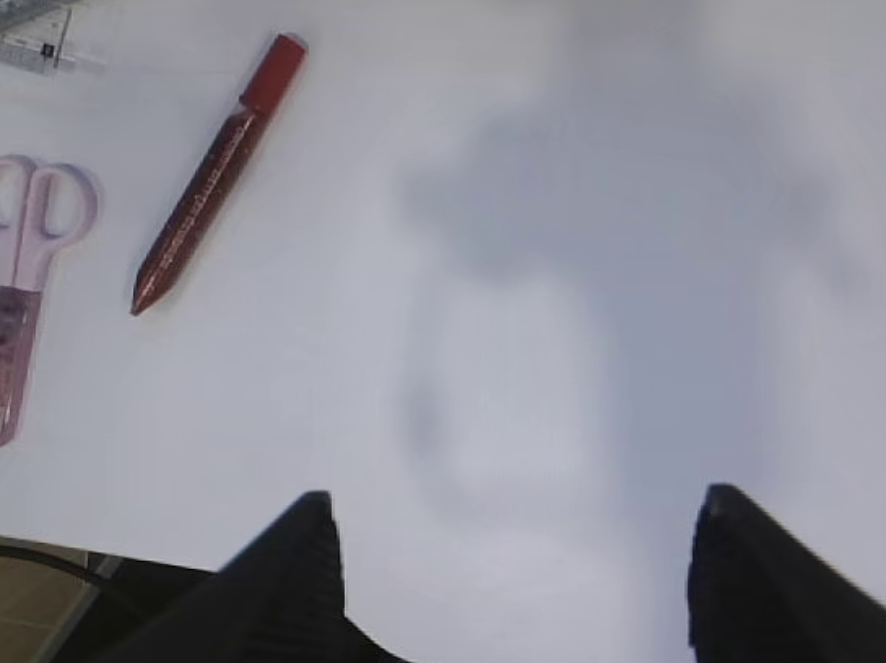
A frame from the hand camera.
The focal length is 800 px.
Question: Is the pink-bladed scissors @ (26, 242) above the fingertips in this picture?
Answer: Yes.

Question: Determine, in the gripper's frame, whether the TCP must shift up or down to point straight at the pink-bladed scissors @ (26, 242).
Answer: Down.

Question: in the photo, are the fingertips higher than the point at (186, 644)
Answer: Yes.

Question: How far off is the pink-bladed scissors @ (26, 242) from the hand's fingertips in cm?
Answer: 30.7 centimeters.

